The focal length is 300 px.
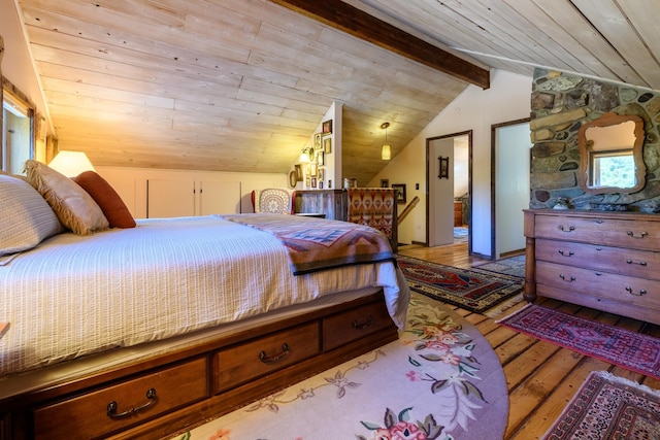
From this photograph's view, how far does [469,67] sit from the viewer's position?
4074 millimetres

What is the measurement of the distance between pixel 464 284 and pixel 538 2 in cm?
246

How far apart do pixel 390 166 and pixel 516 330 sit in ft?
14.2

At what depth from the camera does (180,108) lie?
11.7ft

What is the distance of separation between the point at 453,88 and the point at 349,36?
2149 millimetres

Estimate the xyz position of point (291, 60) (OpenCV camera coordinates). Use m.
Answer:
(-0.42, -1.74, 3.31)

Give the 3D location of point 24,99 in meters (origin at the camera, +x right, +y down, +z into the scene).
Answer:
(-2.47, -0.97, 2.45)

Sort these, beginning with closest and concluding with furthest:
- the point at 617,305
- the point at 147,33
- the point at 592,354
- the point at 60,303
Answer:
the point at 60,303 < the point at 592,354 < the point at 617,305 < the point at 147,33

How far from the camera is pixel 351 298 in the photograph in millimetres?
1715

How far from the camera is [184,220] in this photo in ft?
7.98

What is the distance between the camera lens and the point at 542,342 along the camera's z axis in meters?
1.98

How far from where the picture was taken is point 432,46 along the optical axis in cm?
367

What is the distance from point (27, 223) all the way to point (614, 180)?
3910 millimetres

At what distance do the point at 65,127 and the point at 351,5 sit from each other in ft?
11.2

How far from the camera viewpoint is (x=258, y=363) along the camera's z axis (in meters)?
1.42

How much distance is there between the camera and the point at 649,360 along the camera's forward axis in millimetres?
1742

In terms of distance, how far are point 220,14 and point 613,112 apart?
3.53 meters

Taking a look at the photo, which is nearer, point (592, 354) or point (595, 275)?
point (592, 354)

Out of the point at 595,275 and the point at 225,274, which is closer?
the point at 225,274

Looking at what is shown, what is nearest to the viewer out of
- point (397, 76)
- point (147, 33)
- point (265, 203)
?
point (147, 33)

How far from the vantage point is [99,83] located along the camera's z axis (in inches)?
119

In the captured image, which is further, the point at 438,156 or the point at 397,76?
the point at 438,156

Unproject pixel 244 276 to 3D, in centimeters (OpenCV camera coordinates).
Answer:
(-36, 24, 129)
